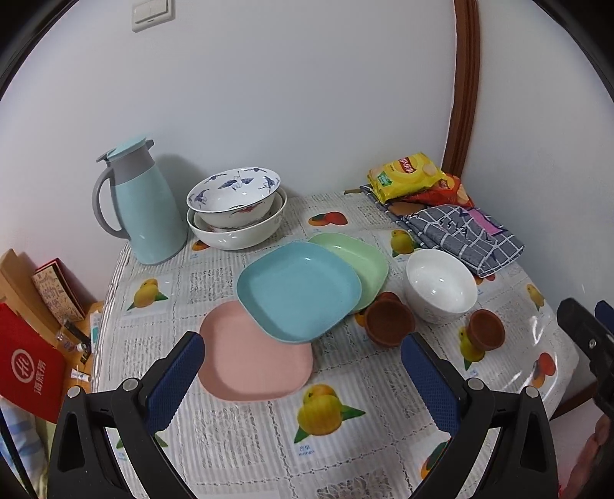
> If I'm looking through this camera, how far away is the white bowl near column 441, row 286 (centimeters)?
That's 33.3 cm.
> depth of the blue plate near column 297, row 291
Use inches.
12.4 in or so.
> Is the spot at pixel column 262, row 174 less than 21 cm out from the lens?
No.
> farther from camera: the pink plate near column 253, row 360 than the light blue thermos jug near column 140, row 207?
No.
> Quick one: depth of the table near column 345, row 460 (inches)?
That's 7.5 in.
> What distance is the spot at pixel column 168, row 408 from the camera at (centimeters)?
Maybe 6.6 cm.
